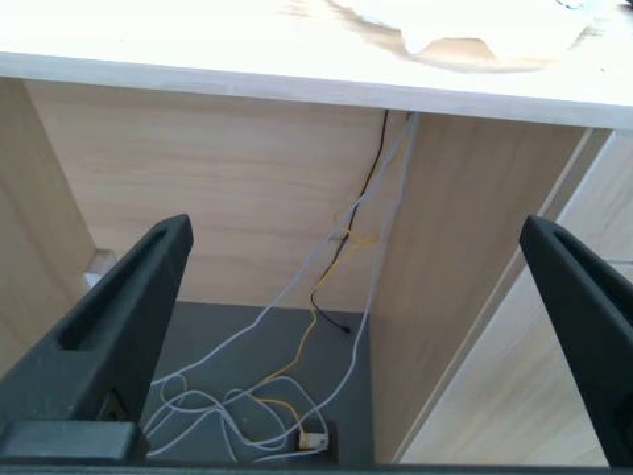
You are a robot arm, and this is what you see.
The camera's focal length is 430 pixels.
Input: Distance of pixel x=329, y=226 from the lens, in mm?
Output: 1032 millimetres
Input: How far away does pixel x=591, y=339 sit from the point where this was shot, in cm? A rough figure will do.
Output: 10 centimetres
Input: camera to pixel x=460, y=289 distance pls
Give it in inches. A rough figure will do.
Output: 22 inches
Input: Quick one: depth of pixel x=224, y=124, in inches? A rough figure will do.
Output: 34 inches
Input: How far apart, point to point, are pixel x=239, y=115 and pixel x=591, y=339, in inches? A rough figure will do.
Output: 32 inches
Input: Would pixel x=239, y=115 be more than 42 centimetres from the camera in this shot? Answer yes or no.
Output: yes
